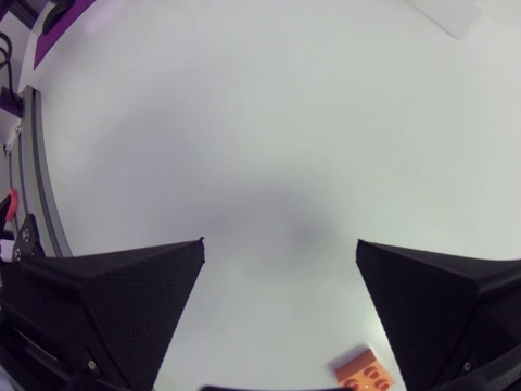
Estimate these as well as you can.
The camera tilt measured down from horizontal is 76 degrees.
